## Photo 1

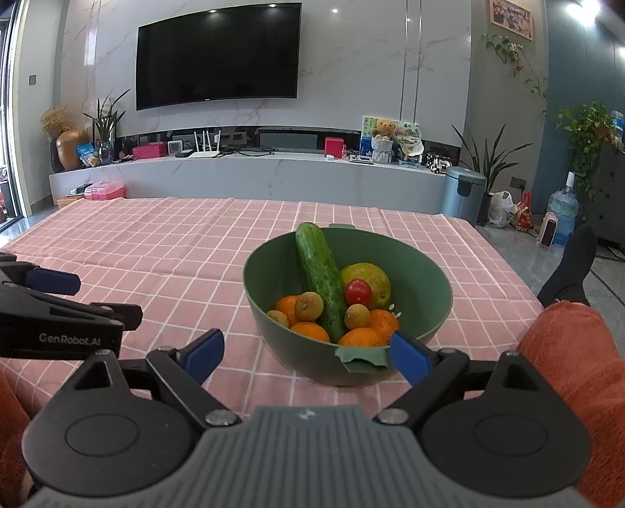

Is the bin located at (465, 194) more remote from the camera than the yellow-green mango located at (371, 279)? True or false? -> True
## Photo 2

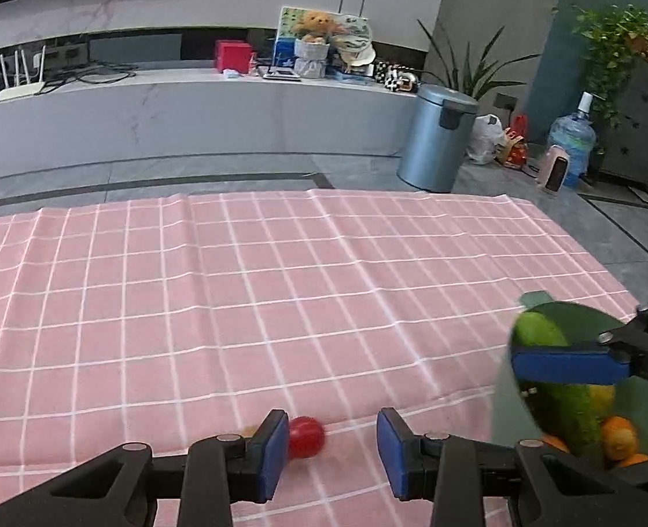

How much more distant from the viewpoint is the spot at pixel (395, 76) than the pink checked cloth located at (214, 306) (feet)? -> 4.5 feet
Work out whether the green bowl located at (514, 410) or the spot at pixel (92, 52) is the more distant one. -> The spot at pixel (92, 52)
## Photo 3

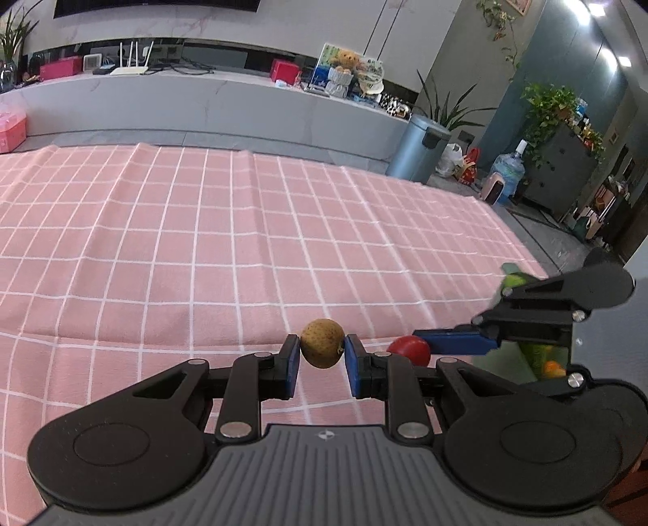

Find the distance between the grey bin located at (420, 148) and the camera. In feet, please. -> 4.6 feet
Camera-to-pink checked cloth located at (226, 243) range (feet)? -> 1.0 feet
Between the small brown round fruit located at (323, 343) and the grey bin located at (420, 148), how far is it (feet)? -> 4.9 feet
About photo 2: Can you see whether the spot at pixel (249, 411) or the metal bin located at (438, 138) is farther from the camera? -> The metal bin located at (438, 138)
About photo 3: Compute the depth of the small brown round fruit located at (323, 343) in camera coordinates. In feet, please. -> 0.5 feet
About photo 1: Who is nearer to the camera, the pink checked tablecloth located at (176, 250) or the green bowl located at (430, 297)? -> The green bowl
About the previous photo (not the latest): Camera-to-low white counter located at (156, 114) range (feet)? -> 4.6 feet
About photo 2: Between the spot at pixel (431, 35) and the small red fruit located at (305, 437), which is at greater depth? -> The spot at pixel (431, 35)
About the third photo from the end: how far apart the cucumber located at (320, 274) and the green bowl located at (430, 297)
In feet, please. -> 0.4 feet
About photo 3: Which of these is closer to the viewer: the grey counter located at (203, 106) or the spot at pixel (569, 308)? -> The spot at pixel (569, 308)
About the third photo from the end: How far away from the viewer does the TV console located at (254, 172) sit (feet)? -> 5.6 feet
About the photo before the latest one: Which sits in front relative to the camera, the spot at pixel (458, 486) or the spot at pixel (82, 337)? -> The spot at pixel (458, 486)
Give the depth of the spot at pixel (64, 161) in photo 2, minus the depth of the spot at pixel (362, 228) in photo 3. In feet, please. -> 3.2 feet
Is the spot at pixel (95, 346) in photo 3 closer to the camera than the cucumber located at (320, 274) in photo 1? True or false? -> True
